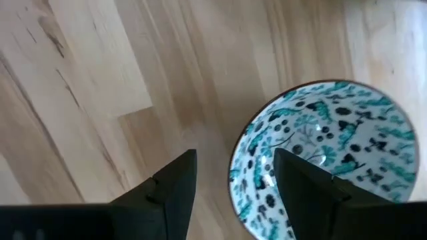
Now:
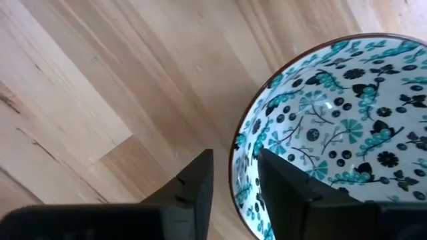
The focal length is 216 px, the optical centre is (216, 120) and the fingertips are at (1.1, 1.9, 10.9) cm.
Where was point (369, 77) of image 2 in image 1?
[353, 117]
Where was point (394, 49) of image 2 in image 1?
[375, 101]
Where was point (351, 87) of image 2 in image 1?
[338, 121]
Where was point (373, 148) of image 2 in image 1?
[340, 172]
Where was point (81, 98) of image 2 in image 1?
[121, 61]
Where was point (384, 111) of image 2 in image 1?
[355, 147]
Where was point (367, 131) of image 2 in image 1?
[338, 160]
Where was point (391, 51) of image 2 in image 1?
[373, 101]
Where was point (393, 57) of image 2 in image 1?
[374, 107]
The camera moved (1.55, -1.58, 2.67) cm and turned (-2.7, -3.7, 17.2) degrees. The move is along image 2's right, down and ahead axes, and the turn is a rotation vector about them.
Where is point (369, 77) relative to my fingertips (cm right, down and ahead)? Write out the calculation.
In image 1: (353, 117)
Lens distortion: small
With the camera's turn undone = (353, 117) rotated by (2.7, 3.7, -17.2) degrees = (365, 62)
Parallax in y = 62 - 77 = -15 px
Pixels from centre = 62 - 120 = -58 px
Depth = (focal length * move down - pixels from centre * move ahead) / parallax = (216 * (-1.58) - (-58) * 2.67) / (-15) = (-341.28 - (-154.86)) / (-15) = -186.42 / (-15) = 12.4 cm
Right of the camera = (x - centre x) * depth / focal length = (369 - 216) * 12.4 / 216 = 8.8 cm
Down from the camera = (y - centre y) * depth / focal length = (77 - 120) * 12.4 / 216 = -2.5 cm
Offset = (right, down, depth) - fingertips = (8.8, -2.5, 12.4) - (1.1, 1.9, 10.9) = (7.7, -4.4, 1.5) cm
If I closed now, would that point be between the fingertips? no
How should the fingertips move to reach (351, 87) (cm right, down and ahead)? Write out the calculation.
In image 1: (338, 121)
Lens distortion: small
With the camera's turn undone = (338, 121) rotated by (2.7, 3.7, -17.2) degrees = (351, 71)
Parallax in y = 71 - 87 = -16 px
Pixels from centre = 71 - 120 = -49 px
Depth = (focal length * move down - pixels from centre * move ahead) / parallax = (216 * (-1.58) - (-49) * 2.67) / (-16) = (-341.28 - (-130.83)) / (-16) = -210.45 / (-16) = 13.2 cm
Right of the camera = (x - centre x) * depth / focal length = (351 - 216) * 13.2 / 216 = 8.2 cm
Down from the camera = (y - centre y) * depth / focal length = (87 - 120) * 13.2 / 216 = -2.0 cm
Offset = (right, down, depth) - fingertips = (8.2, -2.0, 13.2) - (1.1, 1.9, 10.9) = (7.1, -3.9, 2.3) cm
If I closed now, would that point be between the fingertips? no
